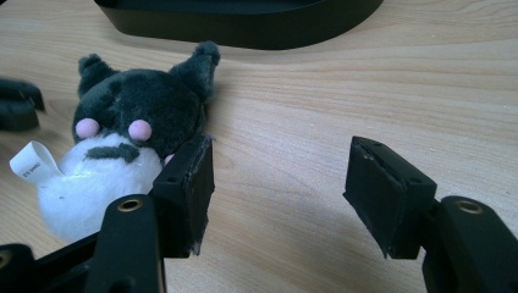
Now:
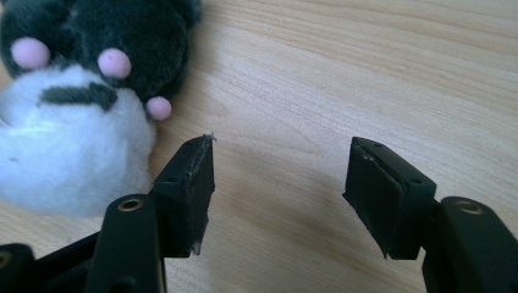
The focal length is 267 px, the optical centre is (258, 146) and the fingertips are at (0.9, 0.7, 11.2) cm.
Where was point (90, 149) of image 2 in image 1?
[112, 189]
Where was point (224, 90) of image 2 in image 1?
[232, 148]
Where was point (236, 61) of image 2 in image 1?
[243, 124]
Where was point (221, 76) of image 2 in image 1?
[231, 136]
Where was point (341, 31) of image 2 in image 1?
[332, 90]
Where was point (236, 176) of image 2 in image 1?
[238, 219]
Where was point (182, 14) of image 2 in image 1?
[196, 92]
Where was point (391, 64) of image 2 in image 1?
[379, 111]
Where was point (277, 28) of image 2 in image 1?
[277, 94]
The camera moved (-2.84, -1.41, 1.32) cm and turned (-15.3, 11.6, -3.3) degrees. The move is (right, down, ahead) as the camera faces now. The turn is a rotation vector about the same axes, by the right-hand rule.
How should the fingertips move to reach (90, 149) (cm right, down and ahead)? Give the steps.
Same point in image 1: (112, 189)
Lens distortion: small
Corrected for the turn = (112, 189) rotated by (15.3, -11.6, 3.3) degrees = (32, 107)
Parallax in x = 32 − 90 = -58 px
Pixels from centre = 32 − 258 = -226 px
Depth = (focal length × move right − pixels from centre × move ahead) ÷ parallax = (267 × (-2.84) − (-226) × 1.32) ÷ (-58) = (-758.28 − (-298.32)) ÷ (-58) = -459.96 ÷ (-58) = 7.9 cm
Right of the camera = (x − centre x) × depth ÷ focal length = (90 − 258) × 7.9 ÷ 267 = -5.0 cm
Down from the camera = (y − centre y) × depth ÷ focal length = (149 − 146) × 7.9 ÷ 267 = 0.1 cm
From the fingertips = (right, down, depth) − fingertips = (-5.0, 0.1, 7.9) − (0.9, 0.7, 11.2) = (-5.9, -0.6, -3.3) cm
Would the fingertips close on that exact spot? no
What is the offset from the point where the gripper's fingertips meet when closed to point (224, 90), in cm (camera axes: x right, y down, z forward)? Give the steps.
Same point in image 1: (232, 148)
Lens distortion: small
Corrected for the turn = (232, 148) rotated by (15.3, -11.6, 3.3) degrees = (175, 70)
Parallax in x = 175 − 224 = -49 px
Pixels from centre = 175 − 258 = -83 px
Depth = (focal length × move right − pixels from centre × move ahead) ÷ parallax = (267 × (-2.84) − (-83) × 1.32) ÷ (-49) = (-758.28 − (-109.56)) ÷ (-49) = -648.72 ÷ (-49) = 13.2 cm
Right of the camera = (x − centre x) × depth ÷ focal length = (224 − 258) × 13.2 ÷ 267 = -1.7 cm
Down from the camera = (y − centre y) × depth ÷ focal length = (90 − 146) × 13.2 ÷ 267 = -2.8 cm
From the fingertips = (right, down, depth) − fingertips = (-1.7, -2.8, 13.2) − (0.9, 0.7, 11.2) = (-2.6, -3.5, 2.0) cm
Would the fingertips close on that exact spot? no
